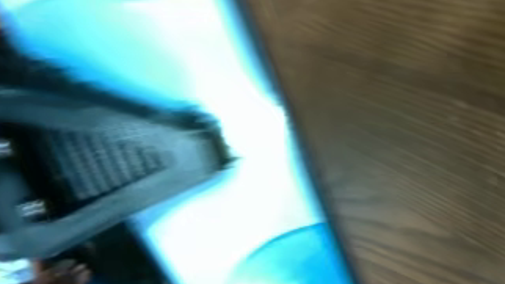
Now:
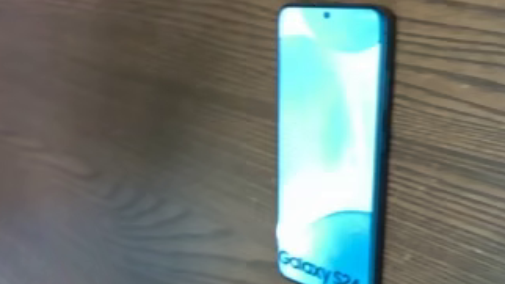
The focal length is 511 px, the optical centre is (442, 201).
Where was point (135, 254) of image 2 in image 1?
hidden
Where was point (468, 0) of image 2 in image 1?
out of view
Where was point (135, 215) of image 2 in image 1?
hidden
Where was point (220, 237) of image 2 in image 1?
[375, 203]
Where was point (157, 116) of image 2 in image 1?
[326, 85]
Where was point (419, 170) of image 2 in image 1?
out of view
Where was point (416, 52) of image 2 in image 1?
out of view
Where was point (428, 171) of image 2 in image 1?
out of view
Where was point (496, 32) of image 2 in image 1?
out of view
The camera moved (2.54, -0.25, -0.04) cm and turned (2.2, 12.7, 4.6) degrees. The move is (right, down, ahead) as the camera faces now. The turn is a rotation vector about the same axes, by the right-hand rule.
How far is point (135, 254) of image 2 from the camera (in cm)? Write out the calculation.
Same point in image 1: hidden, so can't triangulate
Depth ≈ 41.5 cm
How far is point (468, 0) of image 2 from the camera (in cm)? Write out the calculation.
Same point in image 1: out of view, so can't triangulate
Depth ≈ 22.1 cm
